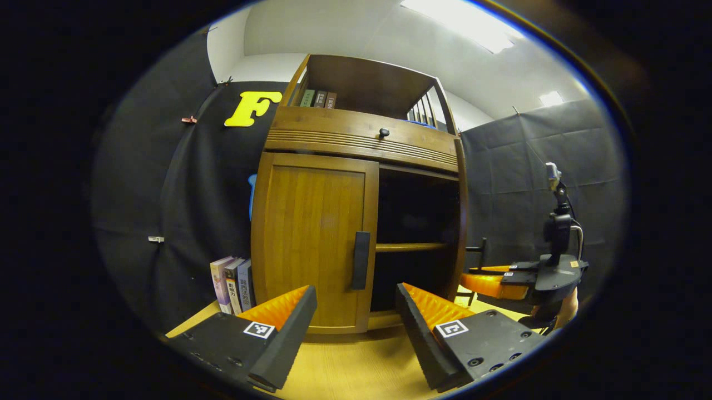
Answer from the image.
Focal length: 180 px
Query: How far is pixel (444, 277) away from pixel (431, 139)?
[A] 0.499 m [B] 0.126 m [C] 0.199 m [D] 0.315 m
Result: [A]
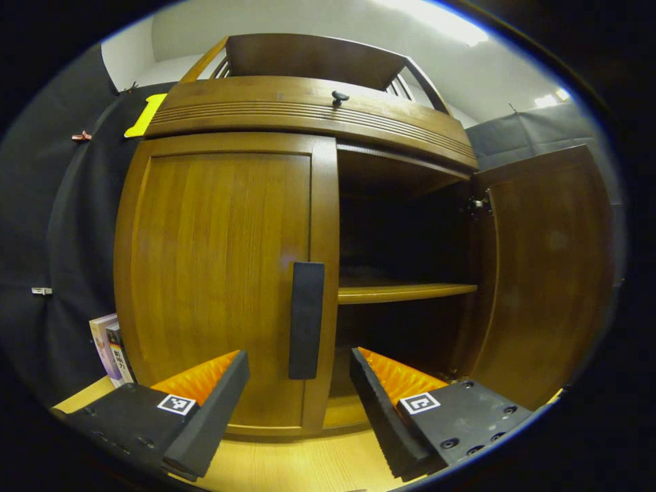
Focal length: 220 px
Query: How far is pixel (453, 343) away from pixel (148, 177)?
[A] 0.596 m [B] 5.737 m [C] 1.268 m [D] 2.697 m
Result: [A]
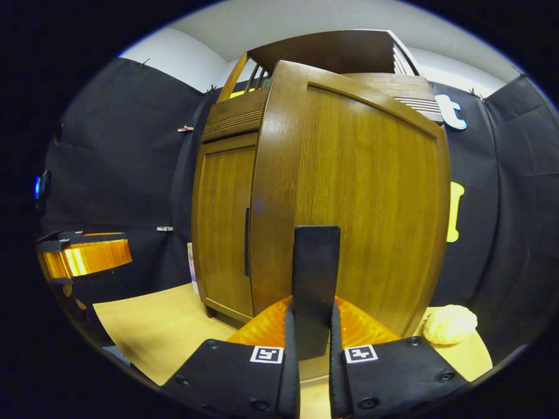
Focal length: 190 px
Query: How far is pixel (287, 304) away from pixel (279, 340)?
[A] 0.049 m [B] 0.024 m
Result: [A]
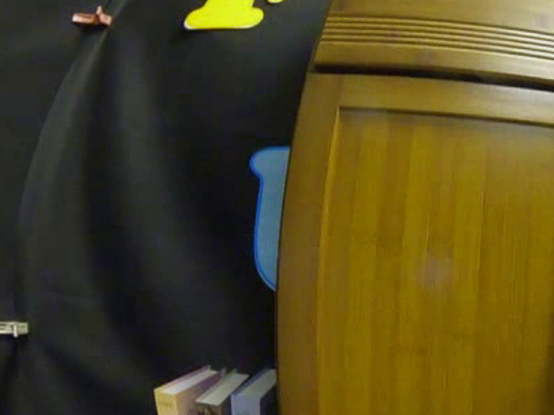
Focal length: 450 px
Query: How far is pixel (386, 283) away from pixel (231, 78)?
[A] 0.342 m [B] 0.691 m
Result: [B]
